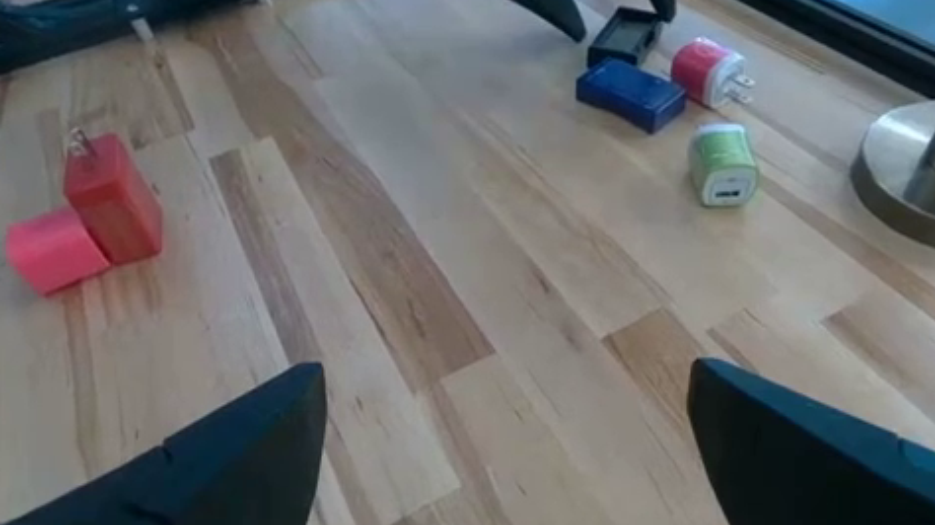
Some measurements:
[request] Which direction, left or right, in the camera's frame, would you tell someone to slide the blue block at (x=616, y=87) so it sits level with the gripper side to side?
[reply] Left
[request] Suppose this photo were printed on window glass so it reads correctly from indoors. Seen from outdoors, is the blue block at (x=616, y=87) to the right or left of the red block at (x=107, y=192)?
[reply] Left
[request] Ranking the objects by how close they appear to the image's bottom edge, closest first, does the red block at (x=107, y=192) rank above the blue block at (x=616, y=87)?
[reply] Yes
